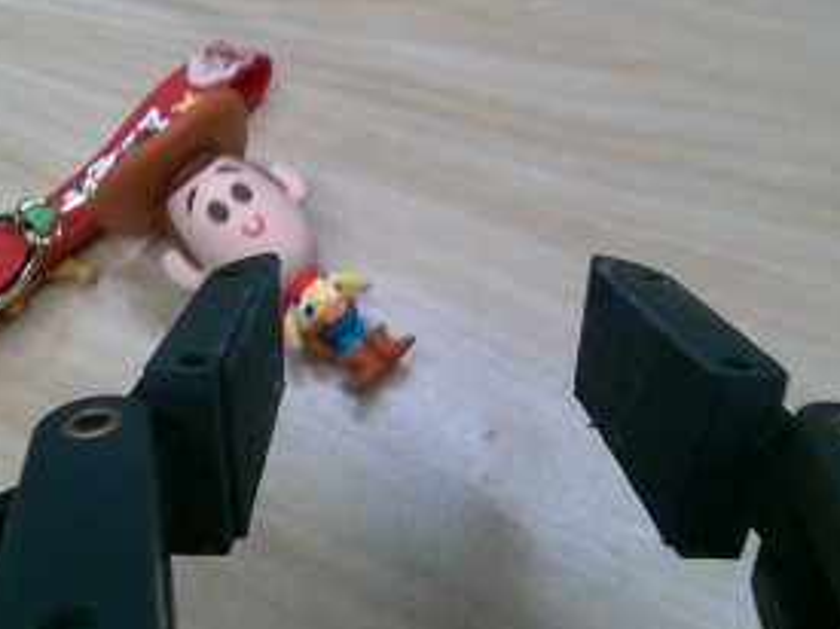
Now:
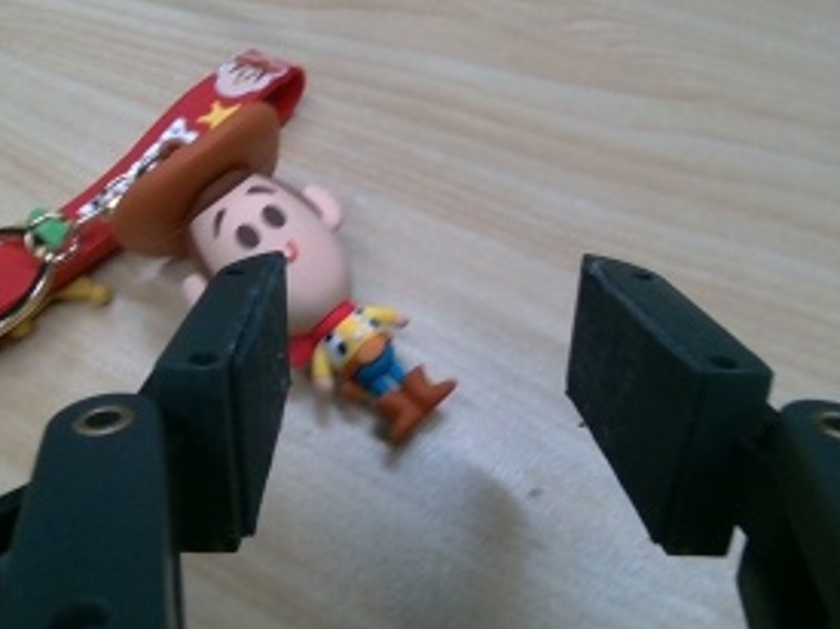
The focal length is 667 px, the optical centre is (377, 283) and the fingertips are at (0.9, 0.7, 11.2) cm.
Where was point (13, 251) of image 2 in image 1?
[4, 237]
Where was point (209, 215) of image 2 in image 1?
[182, 194]
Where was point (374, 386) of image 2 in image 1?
[339, 344]
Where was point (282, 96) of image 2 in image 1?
[250, 83]
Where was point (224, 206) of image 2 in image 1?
[195, 185]
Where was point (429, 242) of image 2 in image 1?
[391, 213]
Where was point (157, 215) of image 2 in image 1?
[136, 198]
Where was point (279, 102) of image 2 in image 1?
[247, 89]
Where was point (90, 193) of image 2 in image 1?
[73, 181]
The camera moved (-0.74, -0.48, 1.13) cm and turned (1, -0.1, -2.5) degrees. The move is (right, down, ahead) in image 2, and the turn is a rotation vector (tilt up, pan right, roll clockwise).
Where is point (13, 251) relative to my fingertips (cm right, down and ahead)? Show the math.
Same point in image 1: (4, 237)
Lens distortion: small, but there's too little parallax to triangulate reliably
Depth ≈ 13.3 cm
Right of the camera = (x - centre x) * depth / focal length = (13 - 377) * 13.3 / 667 = -7.3 cm
Down from the camera = (y - centre y) * depth / focal length = (251 - 283) * 13.3 / 667 = -0.6 cm
Offset = (right, down, depth) - fingertips = (-7.3, -0.6, 13.3) - (0.9, 0.7, 11.2) = (-8.2, -1.3, 2.1) cm
Between the fingers? no
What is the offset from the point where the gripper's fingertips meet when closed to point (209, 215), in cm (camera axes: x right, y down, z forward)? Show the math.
Same point in image 1: (182, 194)
Lens distortion: small
With the camera's turn undone = (182, 194) rotated by (-1, 0.1, 2.5) degrees = (188, 197)
Parallax in x = 188 - 209 = -21 px
Pixels from centre = 188 - 377 = -189 px
Depth = (focal length * move right - pixels from centre * move ahead) / parallax = (667 * (-0.74) - (-189) * 1.13) / (-21) = (-493.58 - (-213.57)) / (-21) = -280.01 / (-21) = 13.3 cm
Right of the camera = (x - centre x) * depth / focal length = (209 - 377) * 13.3 / 667 = -3.3 cm
Down from the camera = (y - centre y) * depth / focal length = (215 - 283) * 13.3 / 667 = -1.4 cm
Offset = (right, down, depth) - fingertips = (-3.3, -1.4, 13.3) - (0.9, 0.7, 11.2) = (-4.2, -2.1, 2.1) cm
Between the fingers? no
